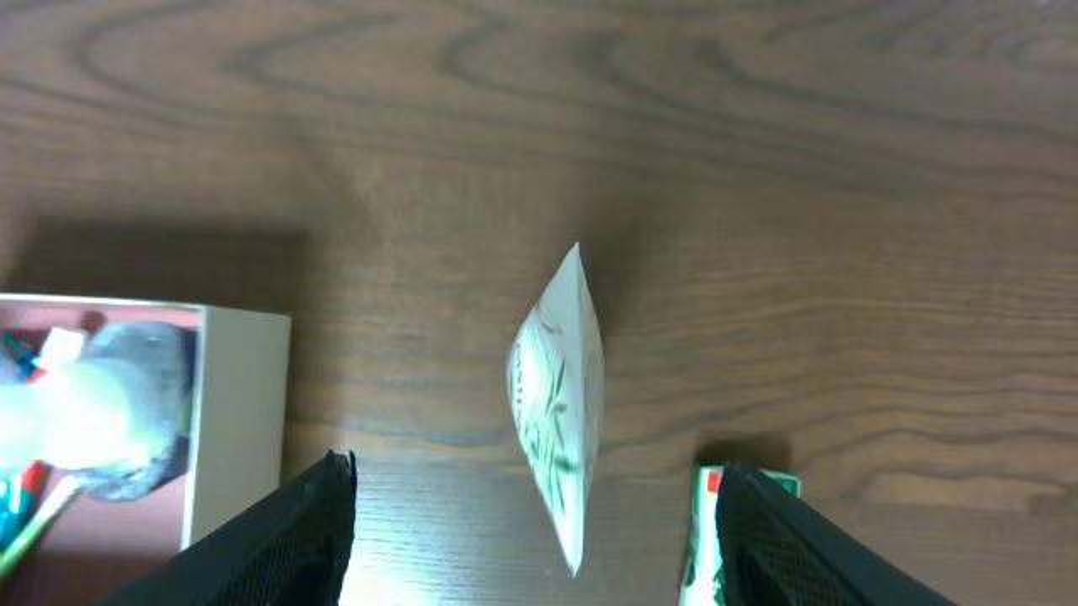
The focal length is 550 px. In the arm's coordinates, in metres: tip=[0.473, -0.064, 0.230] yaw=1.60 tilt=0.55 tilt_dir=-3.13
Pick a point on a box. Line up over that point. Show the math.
Box: pixel (110, 541)
Going straight down, the gripper lands at: (531, 405)
Offset right in the image ≈ -0.251 m
Offset up in the image ≈ -0.082 m
Image right, in the arm's axes = (cos(yaw), sin(yaw)) = (cos(1.60), sin(1.60)) = (-0.029, 1.000)
Image up, in the arm's axes = (-sin(yaw), cos(yaw)) = (-1.000, -0.029)
Move = offset right * image right + offset up * image up = -0.251 * (-0.029, 1.000) + (-0.082) * (-1.000, -0.029) = (0.089, -0.249) m
Goal = tip + move = (0.473, -0.064) + (0.089, -0.249) = (0.562, -0.313) m
Length of the move = sqrt(0.089^2 + (-0.249)^2) = 0.264 m
Lined up to begin with (within 0.02 m)? 0.264 >= 0.02, so no
